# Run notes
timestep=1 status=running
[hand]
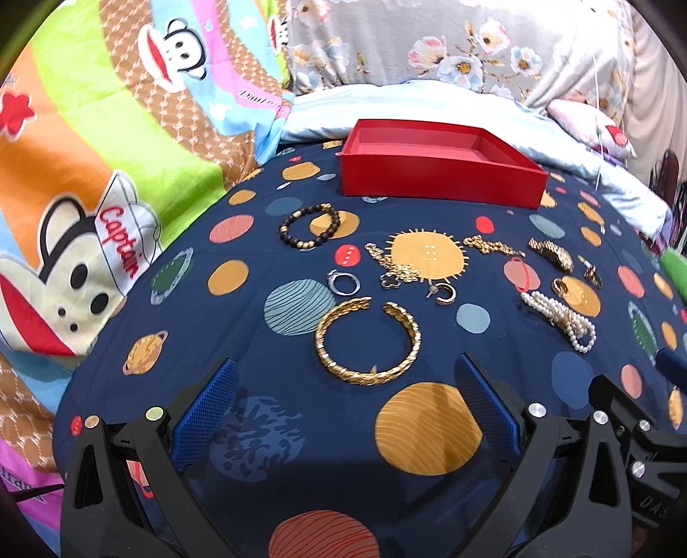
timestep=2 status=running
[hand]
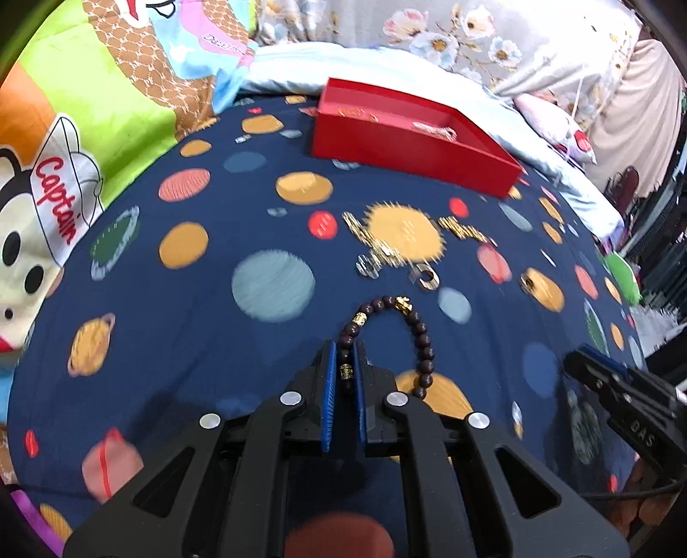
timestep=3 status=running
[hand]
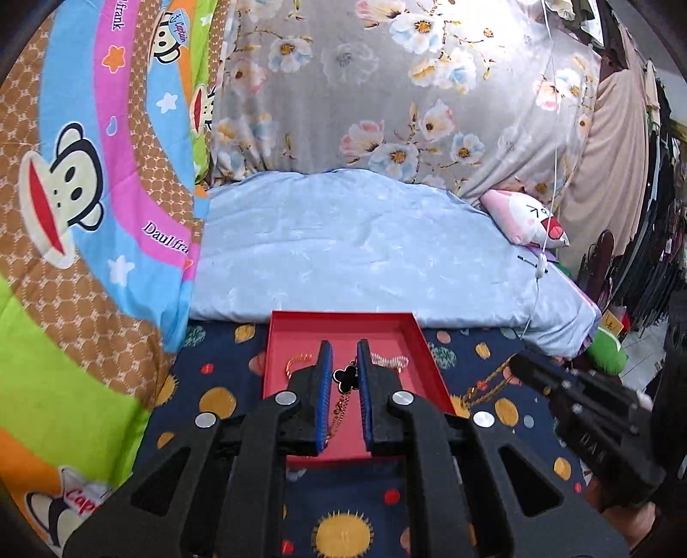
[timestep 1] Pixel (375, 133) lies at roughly 43 centimetres from the camera.
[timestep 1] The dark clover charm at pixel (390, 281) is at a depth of 19 centimetres.
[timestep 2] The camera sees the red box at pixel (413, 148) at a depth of 23 centimetres.
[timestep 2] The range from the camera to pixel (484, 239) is 22 centimetres.
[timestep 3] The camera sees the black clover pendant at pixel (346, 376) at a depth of 12 centimetres.
